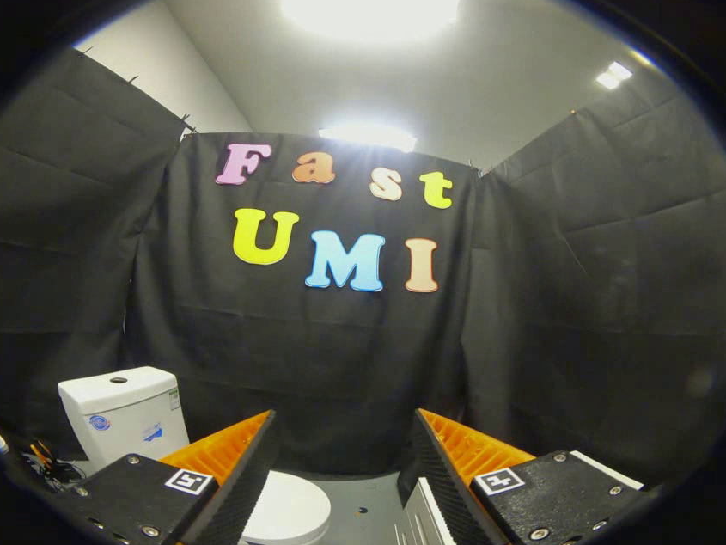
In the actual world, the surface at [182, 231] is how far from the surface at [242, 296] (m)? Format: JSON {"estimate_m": 0.501}
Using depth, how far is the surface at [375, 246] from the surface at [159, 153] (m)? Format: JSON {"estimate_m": 1.385}
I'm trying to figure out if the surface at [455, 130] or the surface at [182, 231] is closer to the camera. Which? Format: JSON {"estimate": "surface at [182, 231]"}
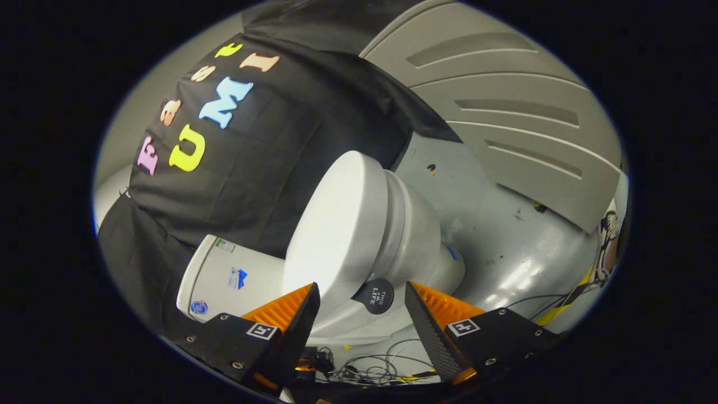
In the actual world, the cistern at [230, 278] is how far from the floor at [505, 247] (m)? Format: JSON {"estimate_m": 0.675}
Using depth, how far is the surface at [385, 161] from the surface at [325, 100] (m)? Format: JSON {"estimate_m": 0.547}
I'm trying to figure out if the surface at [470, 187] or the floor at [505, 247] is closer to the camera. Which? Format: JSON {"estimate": "floor at [505, 247]"}
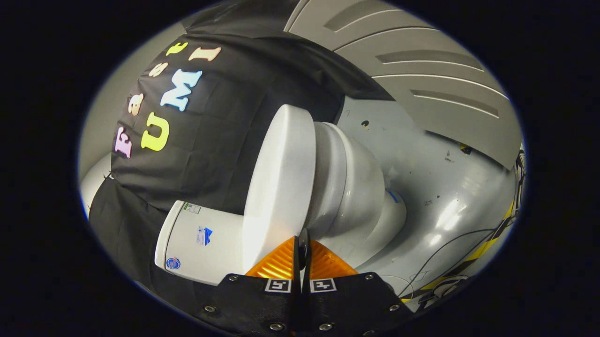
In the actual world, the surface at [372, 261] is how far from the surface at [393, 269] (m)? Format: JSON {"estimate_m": 0.077}
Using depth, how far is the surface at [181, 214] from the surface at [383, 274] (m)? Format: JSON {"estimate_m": 0.623}
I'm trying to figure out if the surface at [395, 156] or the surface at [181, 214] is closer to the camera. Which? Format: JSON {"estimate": "surface at [181, 214]"}
